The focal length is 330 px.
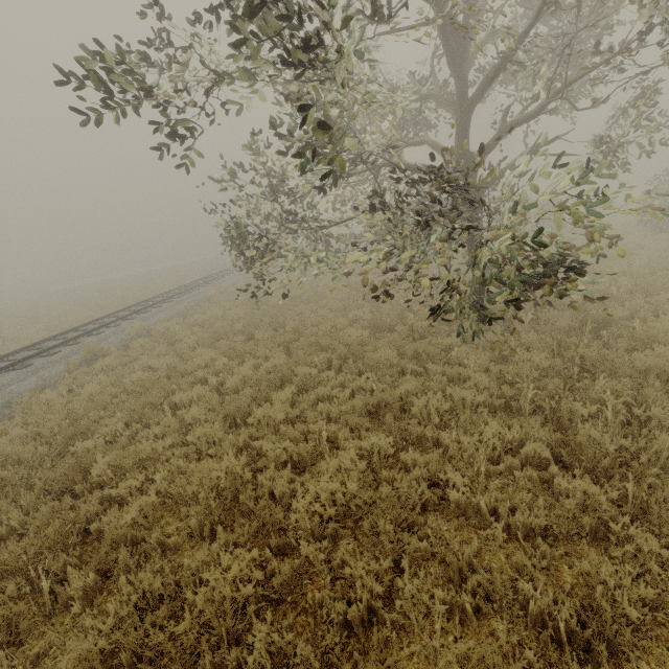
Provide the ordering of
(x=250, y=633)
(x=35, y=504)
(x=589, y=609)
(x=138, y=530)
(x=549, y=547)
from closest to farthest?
(x=589, y=609) → (x=250, y=633) → (x=549, y=547) → (x=138, y=530) → (x=35, y=504)

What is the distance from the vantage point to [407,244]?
536 centimetres

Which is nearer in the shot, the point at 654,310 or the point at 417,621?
the point at 417,621

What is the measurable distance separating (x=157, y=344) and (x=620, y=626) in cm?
1270

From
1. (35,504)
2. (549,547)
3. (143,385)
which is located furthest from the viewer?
(143,385)

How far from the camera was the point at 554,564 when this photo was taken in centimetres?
347

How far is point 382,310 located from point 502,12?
7832 millimetres

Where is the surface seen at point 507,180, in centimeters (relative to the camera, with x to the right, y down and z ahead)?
(244, -218, 472)

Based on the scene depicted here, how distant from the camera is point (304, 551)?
3707 mm

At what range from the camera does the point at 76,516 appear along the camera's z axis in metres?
4.44

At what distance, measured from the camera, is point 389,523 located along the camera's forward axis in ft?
12.3

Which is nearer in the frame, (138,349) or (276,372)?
(276,372)

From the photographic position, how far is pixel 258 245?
8.95 m

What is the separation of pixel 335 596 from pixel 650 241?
20.5m

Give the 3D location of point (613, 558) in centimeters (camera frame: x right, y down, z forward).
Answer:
(277, 223, 332)

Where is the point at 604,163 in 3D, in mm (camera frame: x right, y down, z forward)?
(2666, -1686, 3301)

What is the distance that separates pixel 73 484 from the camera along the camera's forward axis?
545 centimetres

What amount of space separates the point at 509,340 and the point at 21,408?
479 inches

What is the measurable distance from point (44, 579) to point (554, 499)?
5.86 m

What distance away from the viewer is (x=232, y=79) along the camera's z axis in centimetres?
420

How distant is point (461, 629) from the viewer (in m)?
3.06

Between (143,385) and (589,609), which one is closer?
(589,609)

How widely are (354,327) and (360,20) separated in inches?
299
